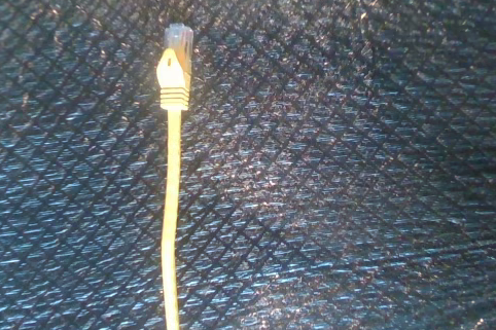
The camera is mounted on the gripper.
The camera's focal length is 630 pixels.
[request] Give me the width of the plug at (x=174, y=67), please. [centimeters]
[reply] Roughly 1.5 cm.
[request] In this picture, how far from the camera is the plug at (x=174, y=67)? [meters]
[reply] Estimated at 0.276 m.
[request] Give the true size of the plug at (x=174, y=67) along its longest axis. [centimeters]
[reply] I'd guess 4.0 cm.
